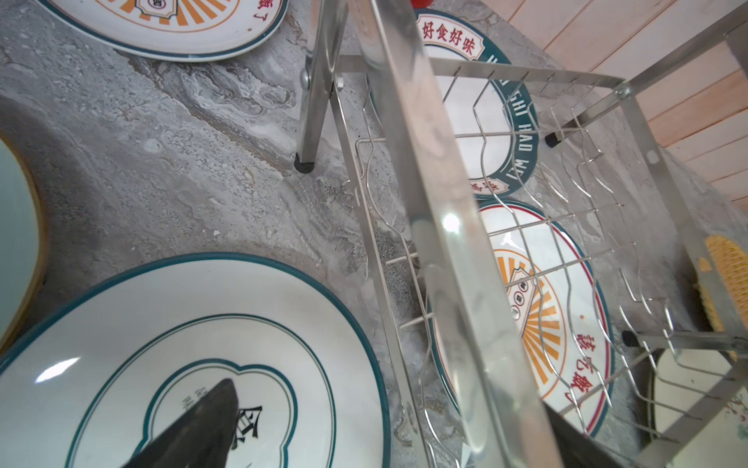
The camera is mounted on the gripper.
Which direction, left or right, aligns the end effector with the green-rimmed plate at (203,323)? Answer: left
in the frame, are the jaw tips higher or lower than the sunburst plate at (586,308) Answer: lower
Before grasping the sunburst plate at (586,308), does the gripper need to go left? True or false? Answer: false
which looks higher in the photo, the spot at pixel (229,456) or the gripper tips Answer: the gripper tips
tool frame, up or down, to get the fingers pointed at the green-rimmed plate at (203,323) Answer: down
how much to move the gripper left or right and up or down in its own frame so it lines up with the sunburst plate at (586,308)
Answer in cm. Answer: 21.9 cm right, 8.2 cm down
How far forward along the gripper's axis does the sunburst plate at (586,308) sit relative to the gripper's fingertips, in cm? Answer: 13.8 cm
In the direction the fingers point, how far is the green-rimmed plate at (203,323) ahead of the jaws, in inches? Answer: 2.4 in
